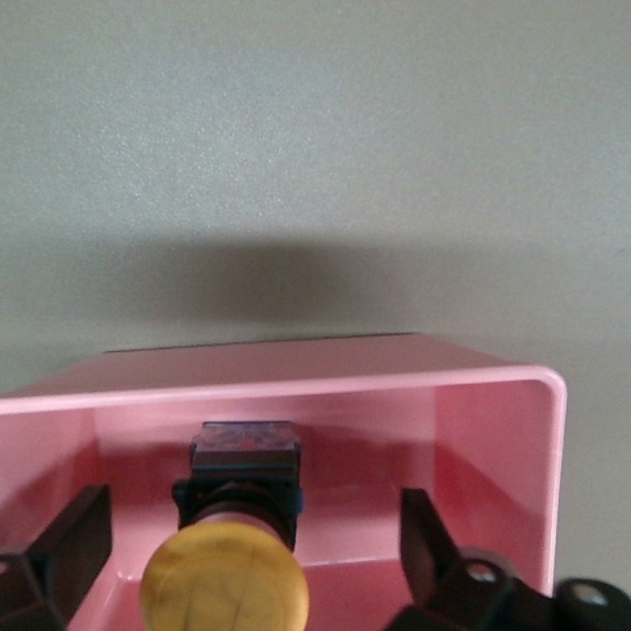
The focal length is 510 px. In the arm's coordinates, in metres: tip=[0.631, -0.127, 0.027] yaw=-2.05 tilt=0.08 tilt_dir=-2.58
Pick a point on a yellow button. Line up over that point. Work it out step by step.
Yellow button: at (226, 584)
Spot straight below the gripper: (259, 461)
Gap right in the picture ≈ -0.007 m
Gap up in the picture ≈ 0.011 m (as if seen from straight overhead; perspective puts the point's pixel below the landing spot)
Picture right, in the arm's axes = (cos(yaw), sin(yaw)) = (cos(-2.05), sin(-2.05)) = (-0.461, -0.887)
Picture up, in the arm's axes = (-sin(yaw), cos(yaw)) = (0.887, -0.461)
Move = gap right × picture right + gap up × picture up = -0.007 × (-0.461, -0.887) + 0.011 × (0.887, -0.461) = (0.013, 0.001) m
New position = tip + move = (0.631, -0.127) + (0.013, 0.001) = (0.644, -0.126) m
Distance to move = √(0.013² + 0.001²) = 0.013 m
Lined up before moving (within 0.02 m)? 0.013 < 0.02, so yes
